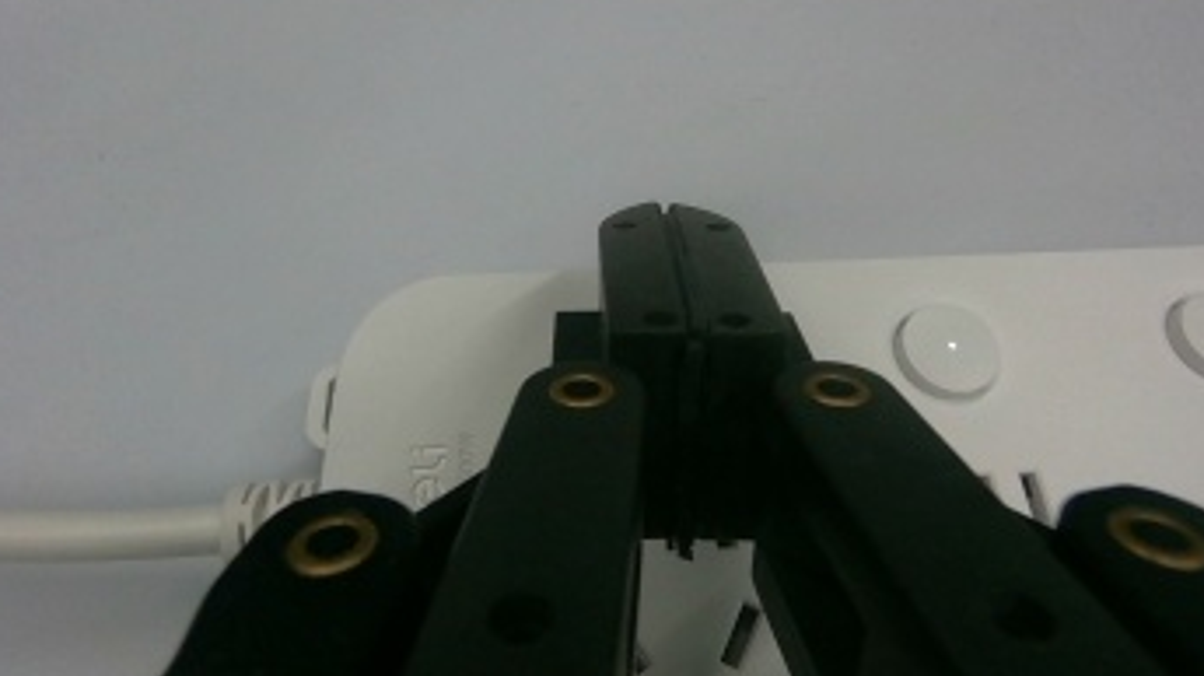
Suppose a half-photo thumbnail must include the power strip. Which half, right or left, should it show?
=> Right
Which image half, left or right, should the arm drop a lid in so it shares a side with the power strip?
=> Right
